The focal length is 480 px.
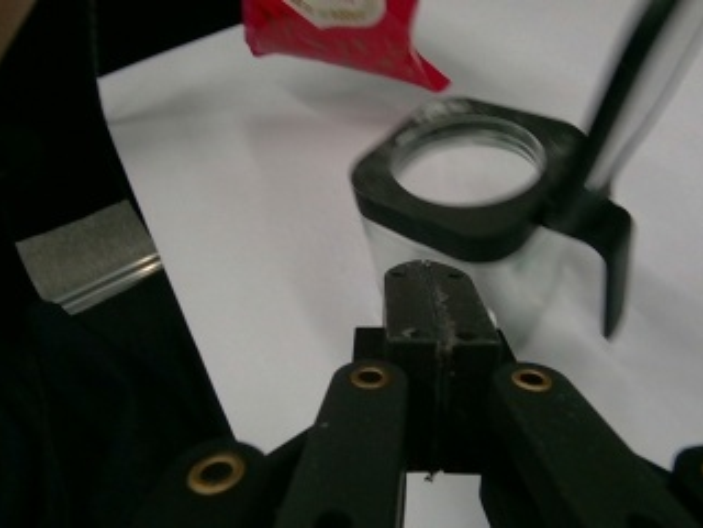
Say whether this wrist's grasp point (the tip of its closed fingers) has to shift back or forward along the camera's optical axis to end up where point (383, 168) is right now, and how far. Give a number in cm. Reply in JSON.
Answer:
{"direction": "forward", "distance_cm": 7.0}

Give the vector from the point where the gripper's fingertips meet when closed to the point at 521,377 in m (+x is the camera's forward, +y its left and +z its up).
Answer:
(-0.042, -0.011, -0.010)

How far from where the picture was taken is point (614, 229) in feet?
0.502

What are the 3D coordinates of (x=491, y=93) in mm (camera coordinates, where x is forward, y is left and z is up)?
(353, -105, 128)

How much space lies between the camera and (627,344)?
0.202 m

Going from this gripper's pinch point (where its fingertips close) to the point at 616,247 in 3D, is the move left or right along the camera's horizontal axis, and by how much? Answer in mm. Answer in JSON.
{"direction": "right", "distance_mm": 73}

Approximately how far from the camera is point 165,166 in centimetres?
37.7

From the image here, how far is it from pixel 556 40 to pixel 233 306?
337 mm

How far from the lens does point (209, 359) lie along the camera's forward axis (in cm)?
24.3

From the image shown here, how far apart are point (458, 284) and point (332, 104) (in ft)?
1.042

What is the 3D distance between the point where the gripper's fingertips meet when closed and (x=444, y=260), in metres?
0.058

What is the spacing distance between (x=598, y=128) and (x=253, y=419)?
17.8 centimetres

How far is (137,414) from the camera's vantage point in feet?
1.071

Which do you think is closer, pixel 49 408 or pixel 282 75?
pixel 49 408

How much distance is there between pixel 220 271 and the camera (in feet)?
0.933

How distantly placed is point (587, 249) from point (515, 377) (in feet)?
0.650

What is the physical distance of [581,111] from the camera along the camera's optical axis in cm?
31.9

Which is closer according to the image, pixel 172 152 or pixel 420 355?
pixel 420 355

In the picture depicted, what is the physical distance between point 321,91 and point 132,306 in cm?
24.4

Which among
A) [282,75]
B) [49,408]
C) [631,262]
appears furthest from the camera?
[282,75]

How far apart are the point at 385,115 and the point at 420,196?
8.19 inches

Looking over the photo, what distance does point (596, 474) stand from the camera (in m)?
0.050

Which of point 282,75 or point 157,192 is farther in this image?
point 282,75

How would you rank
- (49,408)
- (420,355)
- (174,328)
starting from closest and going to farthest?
(420,355) → (49,408) → (174,328)

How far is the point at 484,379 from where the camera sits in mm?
75

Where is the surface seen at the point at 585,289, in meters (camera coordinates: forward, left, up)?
(0.225, -0.113, -0.012)

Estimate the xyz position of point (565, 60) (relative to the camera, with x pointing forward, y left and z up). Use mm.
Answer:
(366, -169, 160)
